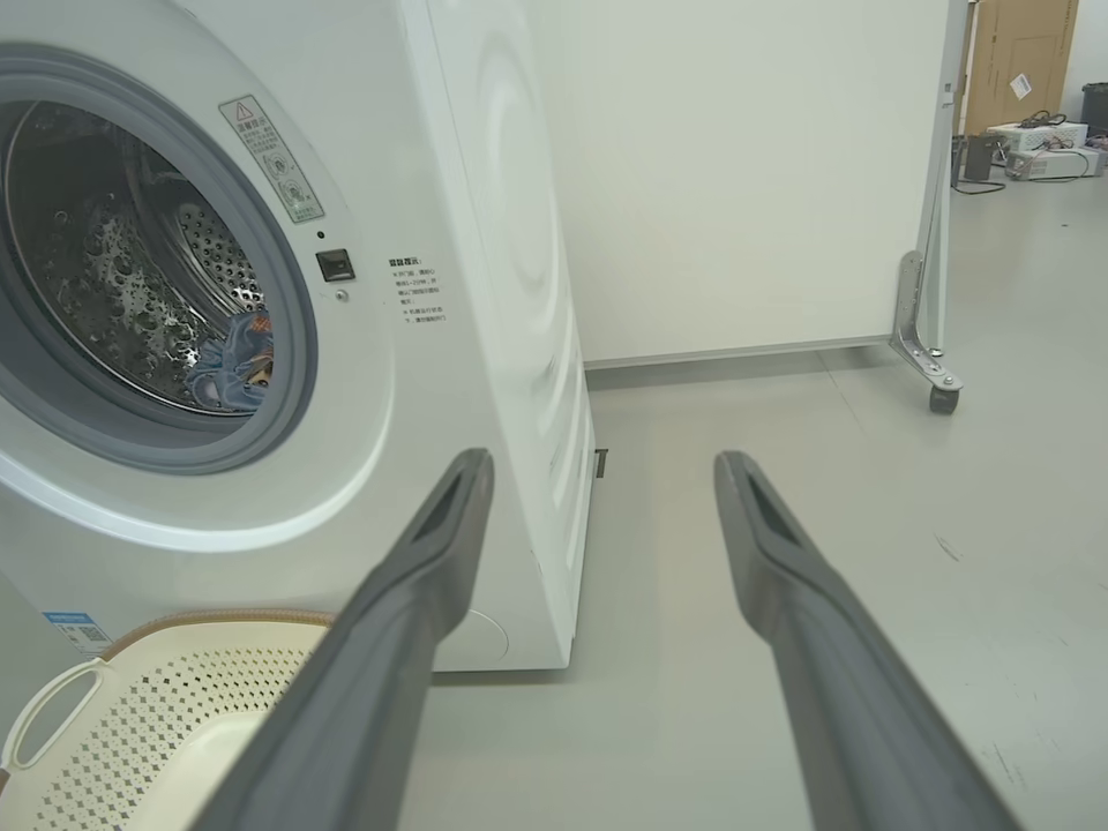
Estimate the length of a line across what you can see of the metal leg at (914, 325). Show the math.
Physical size ≈ 23.5 cm
Endpoints: (899, 276), (941, 412)
Size in the image = √((941 − 899)² + (412 − 276)²) = 142 px
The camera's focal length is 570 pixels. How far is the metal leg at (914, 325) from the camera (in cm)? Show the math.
Distance = focal length × physical size / size in the image = 570 × 23.5 / 142 = 94.3 cm
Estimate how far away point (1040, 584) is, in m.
0.603
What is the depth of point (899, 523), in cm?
71.2
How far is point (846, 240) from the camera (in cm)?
90.2
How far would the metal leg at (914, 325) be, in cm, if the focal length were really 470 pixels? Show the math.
Distance = focal length × physical size / size in the image = 470 × 23.5 / 142 = 77.8 cm
